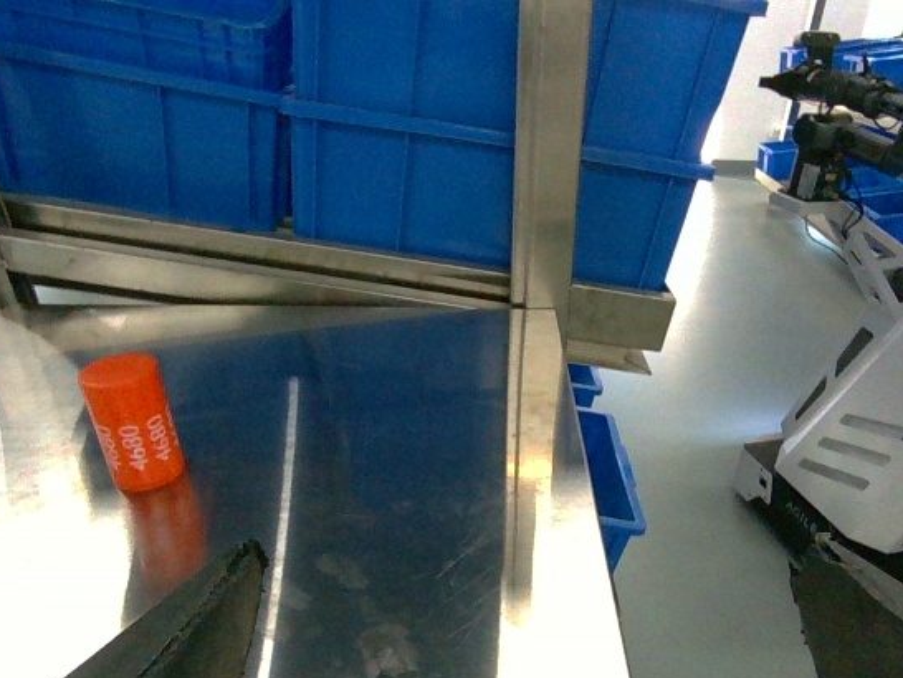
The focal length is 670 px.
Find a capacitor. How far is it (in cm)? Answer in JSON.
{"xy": [134, 422], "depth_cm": 42.2}
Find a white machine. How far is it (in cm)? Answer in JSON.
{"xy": [902, 430], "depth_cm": 123.4}
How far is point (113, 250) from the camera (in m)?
0.734
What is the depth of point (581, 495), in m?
0.450
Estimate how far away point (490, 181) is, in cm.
74.1
